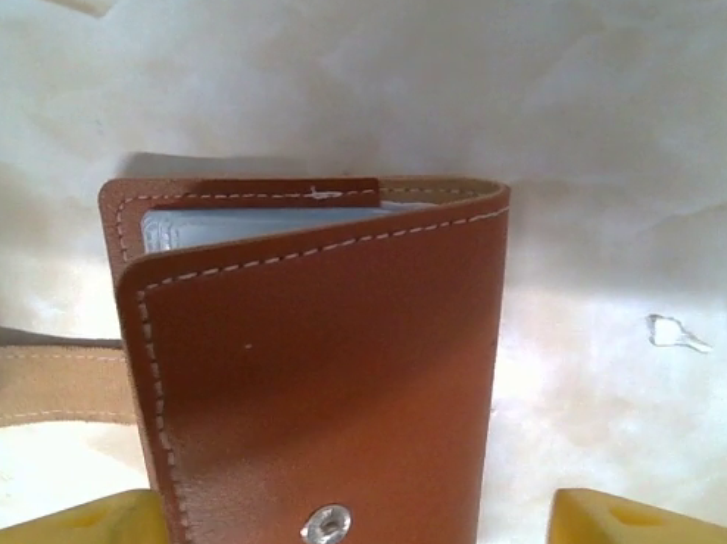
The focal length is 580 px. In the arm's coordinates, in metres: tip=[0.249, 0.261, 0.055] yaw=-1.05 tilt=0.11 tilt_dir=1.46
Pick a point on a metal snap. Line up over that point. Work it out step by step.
Metal snap: at (325, 528)
Going straight down, the gripper lands at: (364, 481)
Error right in the image ≈ -0.006 m
Error up in the image ≈ -0.008 m
Image right, in the arm's axes = (cos(yaw), sin(yaw)) = (cos(-1.05), sin(-1.05)) = (0.498, -0.867)
Image up, in the arm's axes = (-sin(yaw), cos(yaw)) = (0.867, 0.498)
Move = error right × image right + error up × image up = -0.006 × (0.498, -0.867) + (-0.008) × (0.867, 0.498) = (-0.010, 0.001) m
Target = tip + move = (0.249, 0.261) + (-0.010, 0.001) = (0.239, 0.262) m
Distance to move = √((-0.010)² + 0.001²) = 0.010 m
Already lined up (within 0.02 m)? 0.010 < 0.02, so yes
